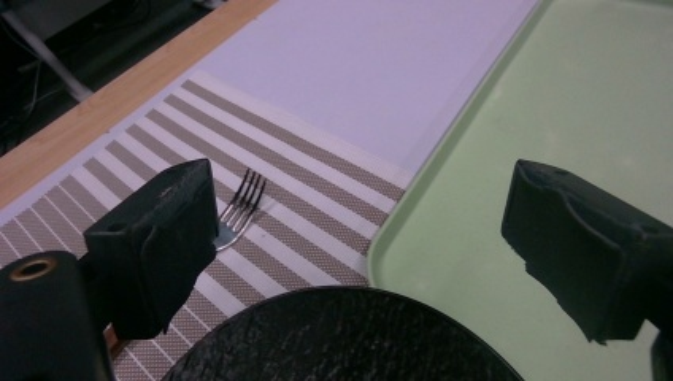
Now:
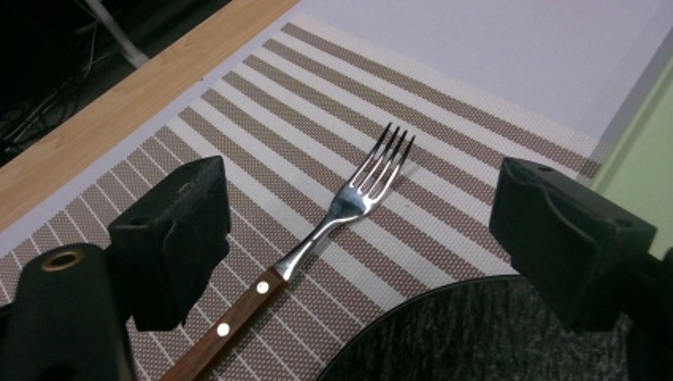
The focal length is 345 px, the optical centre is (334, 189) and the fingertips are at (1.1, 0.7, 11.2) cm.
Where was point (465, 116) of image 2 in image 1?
[318, 158]
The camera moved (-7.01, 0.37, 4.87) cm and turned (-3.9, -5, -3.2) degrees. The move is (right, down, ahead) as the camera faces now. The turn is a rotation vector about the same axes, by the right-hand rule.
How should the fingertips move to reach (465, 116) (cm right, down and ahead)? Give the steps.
Same point in image 1: (318, 158)
Lens distortion: small
Without the rotation = (318, 158) rotated by (3.9, 5, 3.2) degrees = (351, 134)
Parallax in x = 351 - 465 = -114 px
Pixels from centre = 351 - 334 = 17 px
Depth = (focal length · move right - pixels from centre · move ahead) / parallax = (345 · (-7.01) - 17 · 4.87) / (-114) = (-2418.45 - 82.79) / (-114) = -2501.24 / (-114) = 21.9 cm
Right of the camera = (x - centre x) · depth / focal length = (465 - 334) · 21.9 / 345 = 8.3 cm
Down from the camera = (y - centre y) · depth / focal length = (116 - 189) · 21.9 / 345 = -4.6 cm
Offset = (right, down, depth) - fingertips = (8.3, -4.6, 21.9) - (1.1, 0.7, 11.2) = (7.2, -5.3, 10.7) cm
Would closing now pinch that exact spot? no
